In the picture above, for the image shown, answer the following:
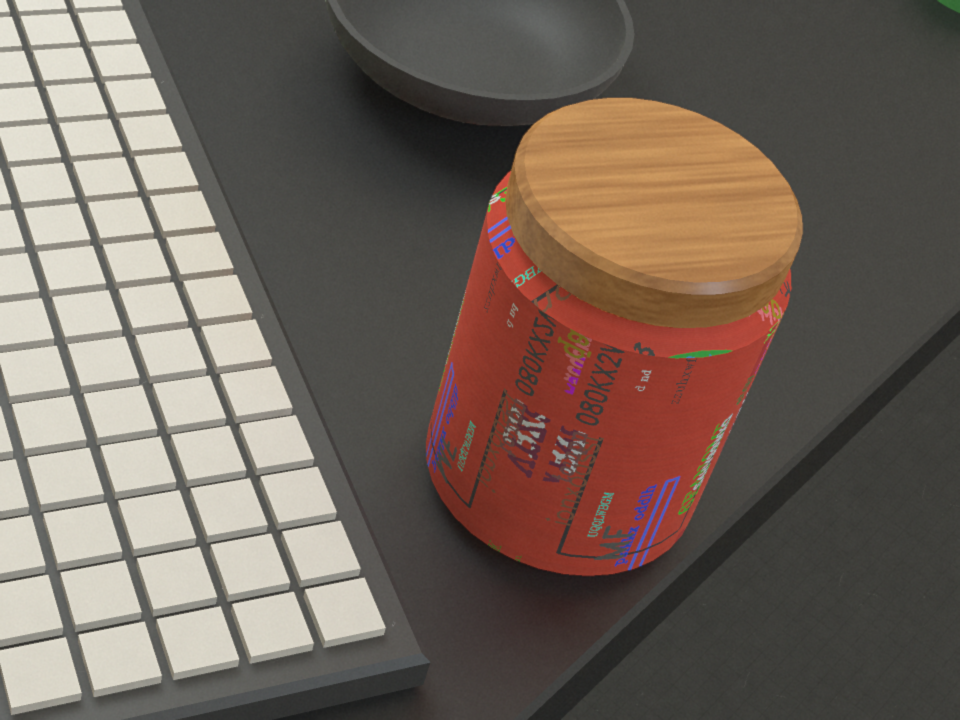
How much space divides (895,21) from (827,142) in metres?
0.103

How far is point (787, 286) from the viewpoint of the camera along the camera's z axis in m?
0.436

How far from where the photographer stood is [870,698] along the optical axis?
5.406ft

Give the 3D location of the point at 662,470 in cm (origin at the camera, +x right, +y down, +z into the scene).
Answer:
(4.7, 2.8, 44.3)

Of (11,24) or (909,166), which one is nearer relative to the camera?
(11,24)

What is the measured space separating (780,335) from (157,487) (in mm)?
221

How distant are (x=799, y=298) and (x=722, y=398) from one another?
159 mm

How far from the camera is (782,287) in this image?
0.433 metres

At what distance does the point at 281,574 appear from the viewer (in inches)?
17.14

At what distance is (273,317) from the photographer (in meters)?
0.504

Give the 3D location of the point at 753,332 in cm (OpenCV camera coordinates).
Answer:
(6.7, -0.7, 42.1)

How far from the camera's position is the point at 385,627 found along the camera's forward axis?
16.95 inches

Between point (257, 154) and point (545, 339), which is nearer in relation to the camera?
point (545, 339)

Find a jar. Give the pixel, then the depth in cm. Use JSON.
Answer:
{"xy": [609, 333], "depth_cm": 40.9}

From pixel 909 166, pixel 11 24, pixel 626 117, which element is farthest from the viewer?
pixel 909 166

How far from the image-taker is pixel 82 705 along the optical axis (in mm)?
401

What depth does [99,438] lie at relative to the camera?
45.5 centimetres

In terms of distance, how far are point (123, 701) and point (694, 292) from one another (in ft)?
0.539
